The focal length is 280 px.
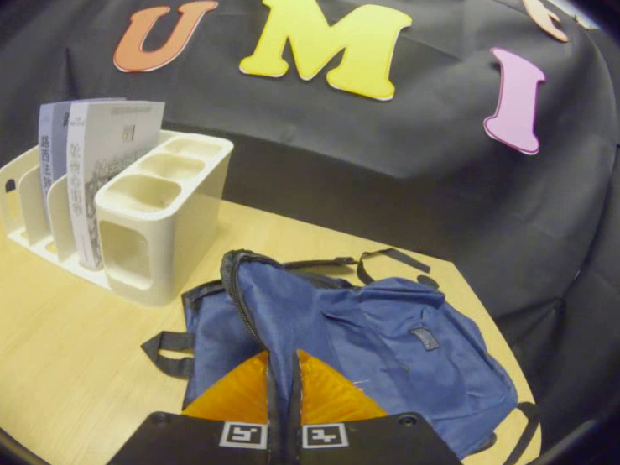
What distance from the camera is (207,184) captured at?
35.0 cm

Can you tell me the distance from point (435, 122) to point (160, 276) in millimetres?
604

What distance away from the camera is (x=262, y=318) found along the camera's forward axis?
15.1cm

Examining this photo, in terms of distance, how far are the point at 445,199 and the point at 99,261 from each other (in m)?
0.696

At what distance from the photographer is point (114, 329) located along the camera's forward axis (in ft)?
0.792

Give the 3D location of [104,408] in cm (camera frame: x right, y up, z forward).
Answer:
(-19.2, -18.8, 15.1)

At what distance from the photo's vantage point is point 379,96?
0.517 meters

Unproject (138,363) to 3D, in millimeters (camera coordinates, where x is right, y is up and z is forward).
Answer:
(-177, -154, 215)

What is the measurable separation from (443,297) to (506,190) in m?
0.385

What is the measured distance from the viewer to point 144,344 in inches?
9.32

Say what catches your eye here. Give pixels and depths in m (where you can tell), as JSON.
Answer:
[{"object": "schoolbag", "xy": [386, 345], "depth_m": 0.302}, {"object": "bookshelf", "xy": [151, 211]}]

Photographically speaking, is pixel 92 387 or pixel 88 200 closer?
pixel 92 387

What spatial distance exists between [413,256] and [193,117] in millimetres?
669

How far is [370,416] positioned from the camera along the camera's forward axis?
0.075m

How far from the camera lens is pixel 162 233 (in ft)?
0.884

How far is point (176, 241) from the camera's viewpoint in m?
0.291

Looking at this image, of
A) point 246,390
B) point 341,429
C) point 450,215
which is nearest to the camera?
point 341,429

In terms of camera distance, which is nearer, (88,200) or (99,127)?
(99,127)
